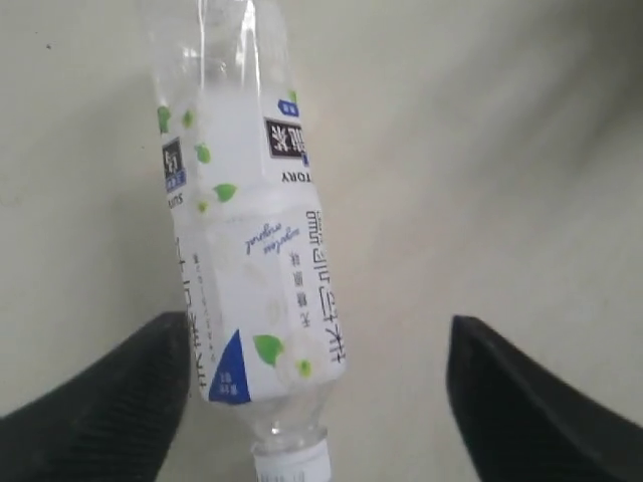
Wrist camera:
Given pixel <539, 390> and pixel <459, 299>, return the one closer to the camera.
Pixel <539, 390>.
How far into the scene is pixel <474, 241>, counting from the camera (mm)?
242 mm.
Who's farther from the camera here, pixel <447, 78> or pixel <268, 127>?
Pixel <447, 78>.
